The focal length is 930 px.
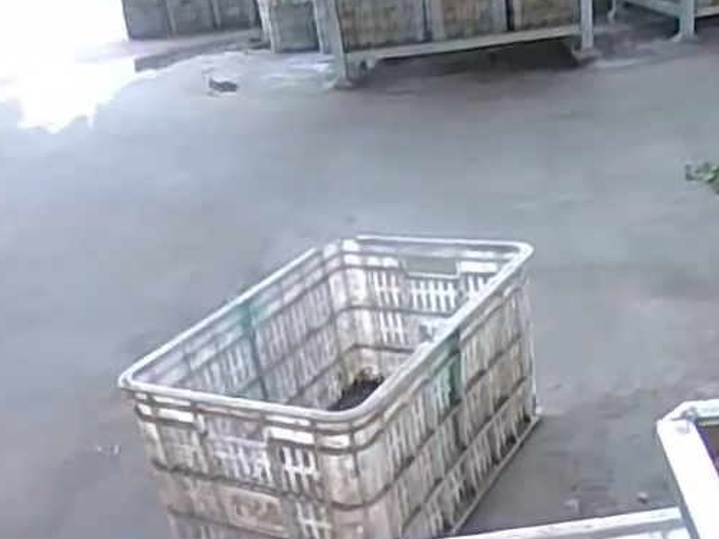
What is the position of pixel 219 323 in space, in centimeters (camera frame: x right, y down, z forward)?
(-19.6, 7.8, 130.2)

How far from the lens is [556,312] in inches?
71.05

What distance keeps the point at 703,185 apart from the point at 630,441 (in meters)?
1.28

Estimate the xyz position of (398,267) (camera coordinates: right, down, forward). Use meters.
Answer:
(0.064, -0.001, 1.512)

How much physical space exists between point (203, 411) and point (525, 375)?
541 millimetres

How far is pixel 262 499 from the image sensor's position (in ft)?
3.65

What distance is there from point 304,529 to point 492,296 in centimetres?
42.0

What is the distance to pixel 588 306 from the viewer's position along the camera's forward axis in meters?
1.82

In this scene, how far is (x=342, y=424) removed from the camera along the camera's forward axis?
99.0cm

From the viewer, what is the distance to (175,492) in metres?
1.21

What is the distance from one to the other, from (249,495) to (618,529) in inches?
20.15

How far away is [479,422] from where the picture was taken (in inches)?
51.05

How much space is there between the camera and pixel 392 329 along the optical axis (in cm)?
158.0

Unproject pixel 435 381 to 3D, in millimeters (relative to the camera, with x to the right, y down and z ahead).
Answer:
(96, 141, 1152)

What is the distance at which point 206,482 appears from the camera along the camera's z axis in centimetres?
115.4

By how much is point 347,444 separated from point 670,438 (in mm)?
526

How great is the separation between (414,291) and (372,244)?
0.10 meters

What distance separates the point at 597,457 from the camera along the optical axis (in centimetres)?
133.1
